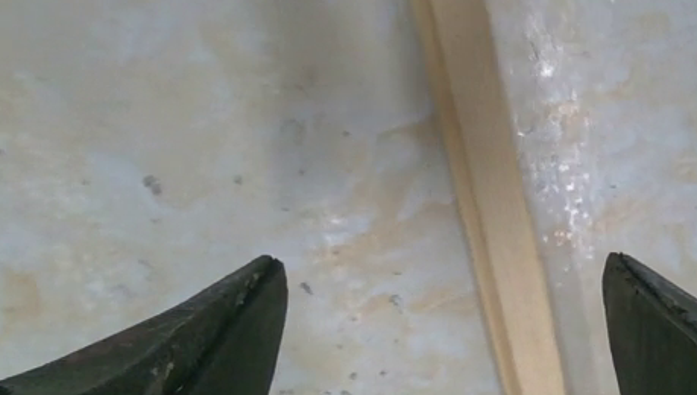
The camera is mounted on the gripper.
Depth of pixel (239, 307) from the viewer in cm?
Approximately 12.0 centimeters.

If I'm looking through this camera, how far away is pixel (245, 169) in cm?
Estimated at 20.7 centimeters.

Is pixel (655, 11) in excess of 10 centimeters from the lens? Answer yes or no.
yes

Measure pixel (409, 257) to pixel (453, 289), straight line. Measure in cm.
It comes to 1.9 centimeters.

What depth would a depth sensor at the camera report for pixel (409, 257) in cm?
About 21.3 centimeters.

